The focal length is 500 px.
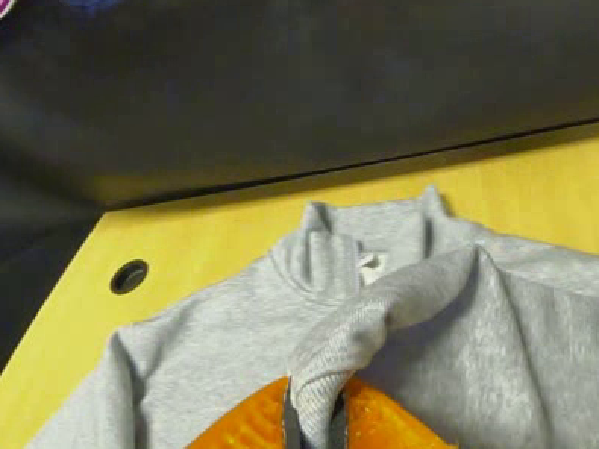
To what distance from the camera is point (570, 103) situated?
0.423 meters

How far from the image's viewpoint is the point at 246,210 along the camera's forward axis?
0.588 m

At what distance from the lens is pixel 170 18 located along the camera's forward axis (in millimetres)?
401

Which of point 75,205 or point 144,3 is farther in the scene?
point 75,205

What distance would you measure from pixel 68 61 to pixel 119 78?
0.193ft

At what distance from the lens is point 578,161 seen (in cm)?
43.9

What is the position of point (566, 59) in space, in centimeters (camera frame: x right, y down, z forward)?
(25.4, -17.1, 38.5)

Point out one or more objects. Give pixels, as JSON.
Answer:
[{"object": "sleeve", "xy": [404, 308]}]

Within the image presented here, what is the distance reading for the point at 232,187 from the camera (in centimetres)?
60.7

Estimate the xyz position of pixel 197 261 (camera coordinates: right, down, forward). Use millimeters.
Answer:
(-117, 50, 551)

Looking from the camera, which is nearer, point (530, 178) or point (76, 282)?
point (530, 178)

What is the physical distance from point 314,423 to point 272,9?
390 mm

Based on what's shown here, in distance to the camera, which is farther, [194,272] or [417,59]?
[194,272]

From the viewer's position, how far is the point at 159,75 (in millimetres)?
449

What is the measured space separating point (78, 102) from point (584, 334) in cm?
51.9

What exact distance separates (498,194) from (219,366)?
1.046 ft

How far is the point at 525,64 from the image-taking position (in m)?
0.400

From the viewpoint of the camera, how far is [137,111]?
483 mm
